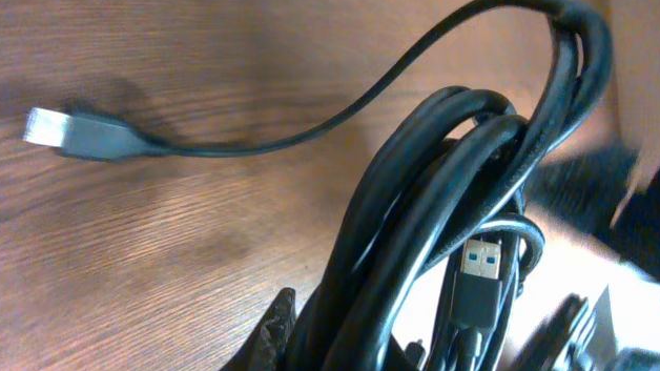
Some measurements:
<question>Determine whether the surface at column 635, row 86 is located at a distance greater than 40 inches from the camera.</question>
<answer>no</answer>
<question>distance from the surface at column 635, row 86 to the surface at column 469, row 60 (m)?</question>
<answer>around 0.59 meters</answer>
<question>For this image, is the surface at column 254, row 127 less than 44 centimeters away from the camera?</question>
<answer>yes</answer>
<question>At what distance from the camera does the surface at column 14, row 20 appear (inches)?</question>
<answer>around 6 inches</answer>
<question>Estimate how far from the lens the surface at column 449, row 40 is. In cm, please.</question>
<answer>around 33 centimeters</answer>
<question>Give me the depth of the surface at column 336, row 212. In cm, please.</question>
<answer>around 24 centimeters</answer>
